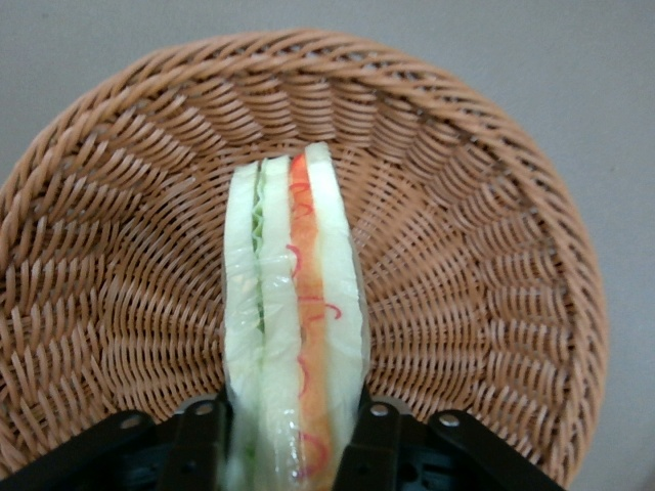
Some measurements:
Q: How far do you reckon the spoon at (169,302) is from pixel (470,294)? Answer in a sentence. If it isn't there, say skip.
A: skip
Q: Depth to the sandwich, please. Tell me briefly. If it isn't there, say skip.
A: Close to 13.8 centimetres.
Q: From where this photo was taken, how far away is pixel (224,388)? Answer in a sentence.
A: The depth is 13.7 centimetres.
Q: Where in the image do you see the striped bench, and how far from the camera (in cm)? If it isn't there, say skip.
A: skip
